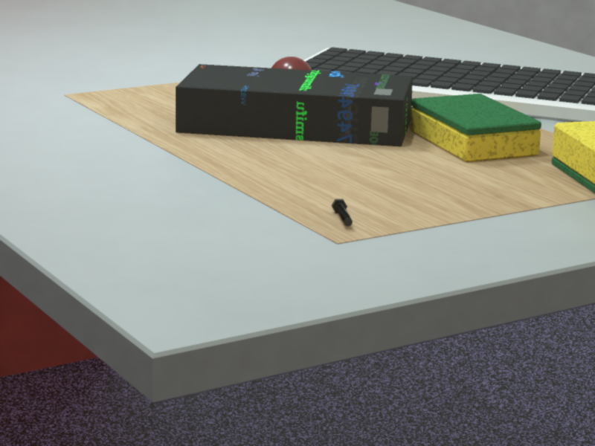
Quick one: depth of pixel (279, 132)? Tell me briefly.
The distance between the lens and pixel (279, 132) is 123.2 centimetres.
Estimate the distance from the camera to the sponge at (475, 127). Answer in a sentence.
The sponge at (475, 127) appears at a camera distance of 117.5 centimetres.
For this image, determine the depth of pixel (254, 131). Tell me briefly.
In camera coordinates, pixel (254, 131) has a depth of 123.5 centimetres.
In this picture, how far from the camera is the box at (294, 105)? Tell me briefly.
The depth of the box at (294, 105) is 122.3 centimetres.
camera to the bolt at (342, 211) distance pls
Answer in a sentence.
The bolt at (342, 211) has a depth from the camera of 103.5 centimetres.
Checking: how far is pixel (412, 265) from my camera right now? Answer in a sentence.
In this image, the depth of pixel (412, 265) is roughly 95.9 centimetres.
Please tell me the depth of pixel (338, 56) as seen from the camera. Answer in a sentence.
In this image, the depth of pixel (338, 56) is roughly 145.7 centimetres.
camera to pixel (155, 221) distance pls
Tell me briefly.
The camera's distance to pixel (155, 221) comes out to 102.9 centimetres.
